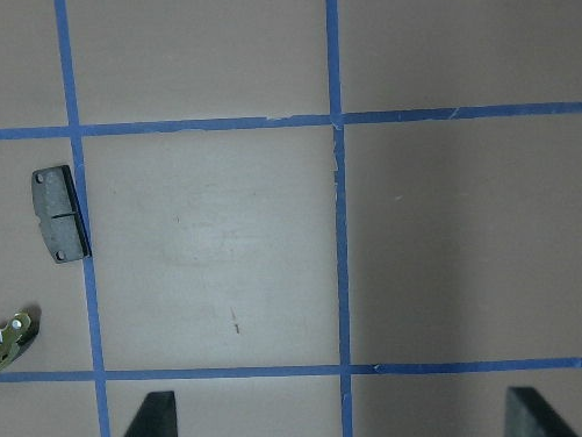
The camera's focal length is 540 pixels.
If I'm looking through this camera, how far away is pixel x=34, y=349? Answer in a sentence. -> Relative to the camera, pixel x=34, y=349 sits at a depth of 21.0in.
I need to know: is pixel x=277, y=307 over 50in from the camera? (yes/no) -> No
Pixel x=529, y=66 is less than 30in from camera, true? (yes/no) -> Yes
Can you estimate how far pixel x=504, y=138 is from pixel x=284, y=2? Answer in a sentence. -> The direct distance between pixel x=284, y=2 and pixel x=504, y=138 works out to 9.0in.
